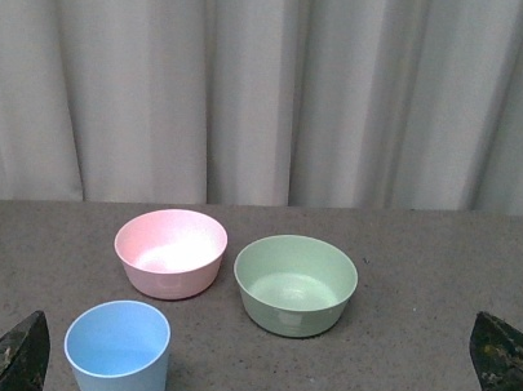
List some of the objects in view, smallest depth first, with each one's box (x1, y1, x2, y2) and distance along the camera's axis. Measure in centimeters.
green bowl: [234, 235, 358, 338], 54.4 cm
pink bowl: [114, 209, 227, 299], 59.3 cm

